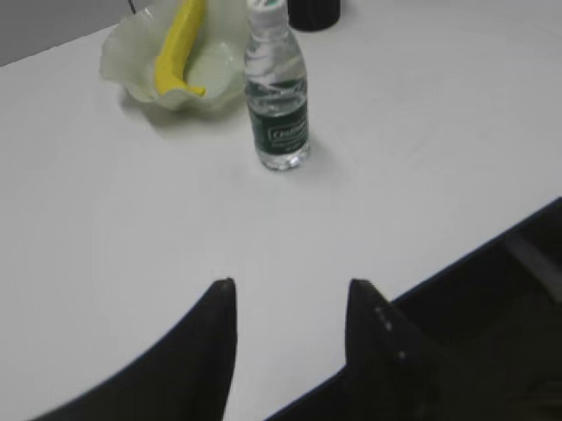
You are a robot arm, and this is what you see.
Q1. From the wrist camera view, how far is the bottle located at [276, 70] from the fingertips, in mm? Tell me briefly.
A1. 277 millimetres from the fingertips.

